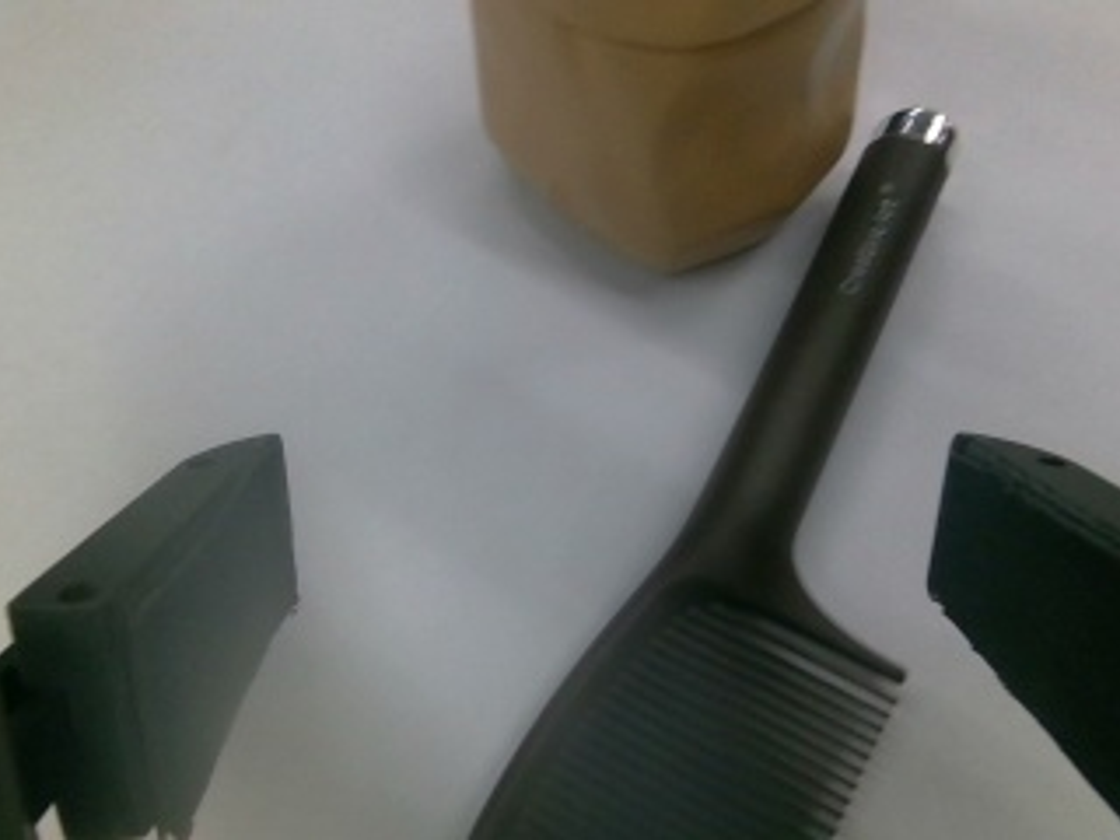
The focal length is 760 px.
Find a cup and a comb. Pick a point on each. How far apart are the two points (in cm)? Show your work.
Cup: at (670, 113), depth ≈ 13.4 cm
Comb: at (785, 456), depth ≈ 14.2 cm
Gap in the image plane ≈ 6.5 cm
Depth gap = 14.2 - 13.4 = 0.8 cm
Total distance = sqrt(gap in the image plane^2 + depth gap^2) = sqrt(6.5^2 + 0.8^2) = 6.5 cm
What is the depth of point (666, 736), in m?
0.130
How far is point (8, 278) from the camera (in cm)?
19.2
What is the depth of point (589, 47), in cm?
12.9
